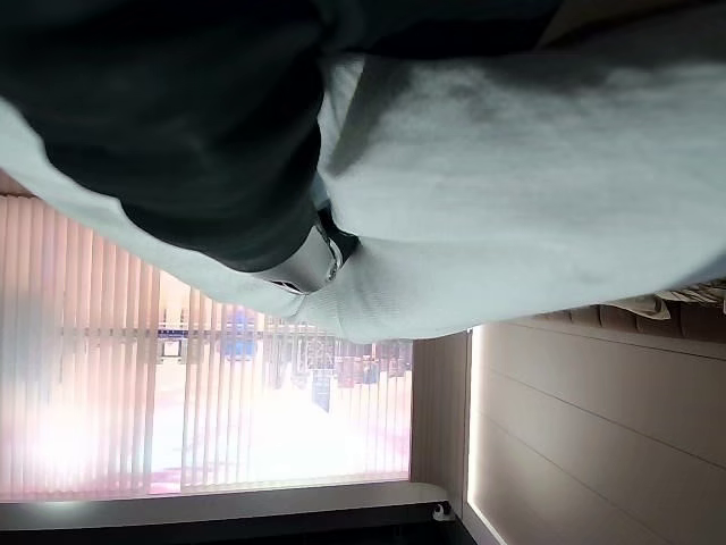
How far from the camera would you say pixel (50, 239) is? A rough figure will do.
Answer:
1.7m
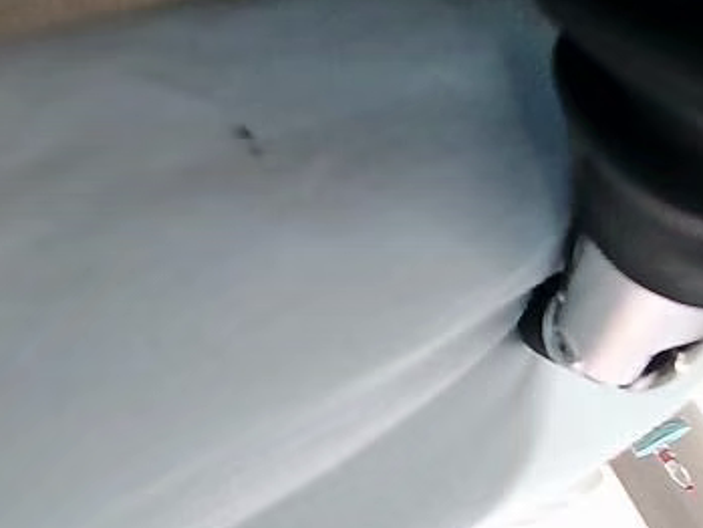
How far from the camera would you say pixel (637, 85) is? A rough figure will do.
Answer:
0.1m
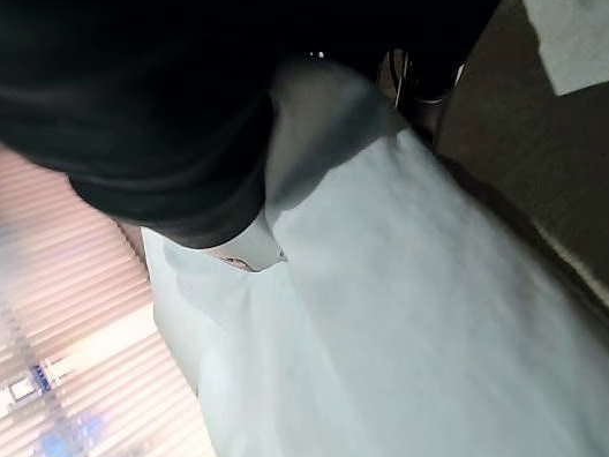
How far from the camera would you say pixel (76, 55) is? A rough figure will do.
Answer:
0.1m
